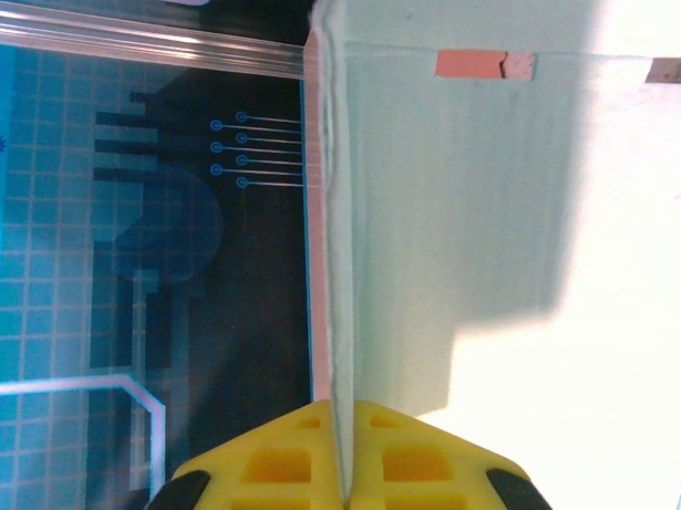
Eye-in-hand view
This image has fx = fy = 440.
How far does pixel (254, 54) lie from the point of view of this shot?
70.1 cm
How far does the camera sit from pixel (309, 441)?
7.3 cm
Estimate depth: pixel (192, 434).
59.7 cm
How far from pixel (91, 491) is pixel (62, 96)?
54.9 cm
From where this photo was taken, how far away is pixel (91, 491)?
55.1 cm
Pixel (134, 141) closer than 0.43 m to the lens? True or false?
false
